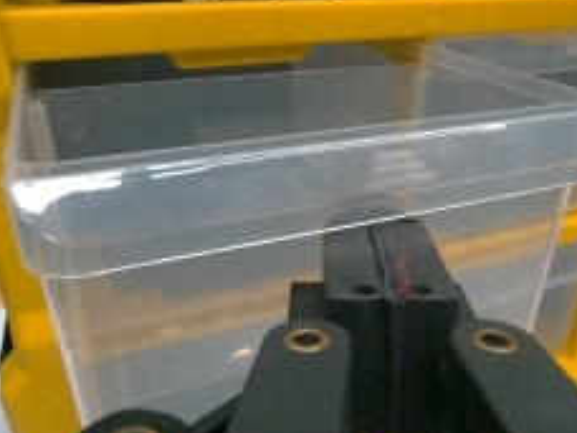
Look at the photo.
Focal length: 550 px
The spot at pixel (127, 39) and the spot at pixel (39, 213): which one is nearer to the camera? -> spot at pixel (39, 213)
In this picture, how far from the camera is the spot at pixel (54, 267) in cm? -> 8.0
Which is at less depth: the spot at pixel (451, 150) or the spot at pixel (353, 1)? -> spot at pixel (451, 150)
